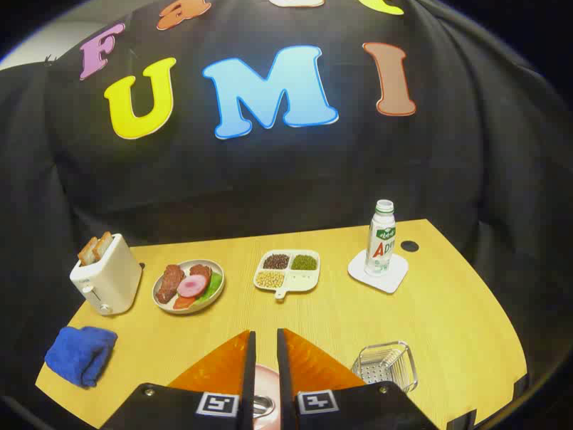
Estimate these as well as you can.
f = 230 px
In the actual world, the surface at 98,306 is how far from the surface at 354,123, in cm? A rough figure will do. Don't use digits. ninety centimetres
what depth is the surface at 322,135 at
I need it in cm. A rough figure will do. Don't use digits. sixty-four centimetres
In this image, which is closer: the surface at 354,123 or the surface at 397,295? the surface at 397,295
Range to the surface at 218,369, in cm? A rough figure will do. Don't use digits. eight centimetres
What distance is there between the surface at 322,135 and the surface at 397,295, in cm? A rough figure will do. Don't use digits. fifty-two centimetres
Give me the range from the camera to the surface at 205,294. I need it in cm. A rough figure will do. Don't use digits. forty-seven centimetres
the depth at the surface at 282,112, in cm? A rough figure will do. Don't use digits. sixty centimetres
